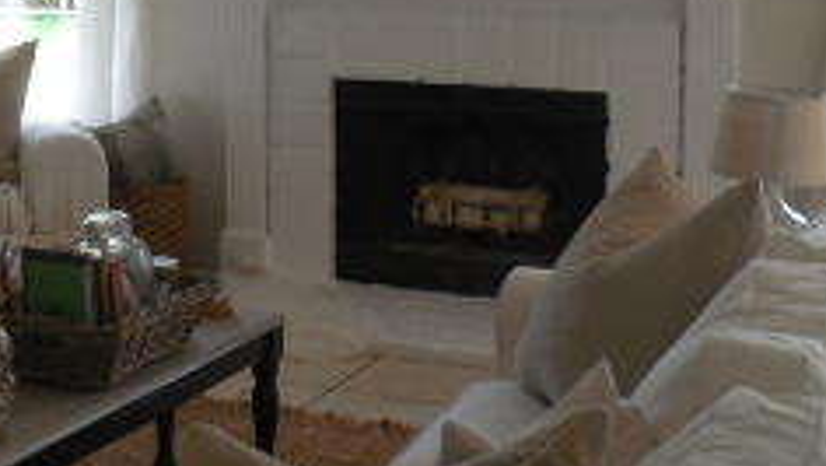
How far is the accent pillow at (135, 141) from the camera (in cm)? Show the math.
Opposite edges: (145, 99), (170, 182)
Actual span ~ 32.1 cm
Span in pixels = sqrt((170 - 145)**2 + (182 - 99)**2) = 87 px
Focal length ~ 1620 px
Depth = focal length * actual span / span in pixels = 1620 * 32.1 / 87 = 597.7 cm
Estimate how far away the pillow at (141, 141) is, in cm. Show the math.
Opposite edges: (145, 99), (170, 182)
Actual span ~ 32.1 cm
Span in pixels = sqrt((170 - 145)**2 + (182 - 99)**2) = 87 px
Depth = focal length * actual span / span in pixels = 1620 * 32.1 / 87 = 597.7 cm
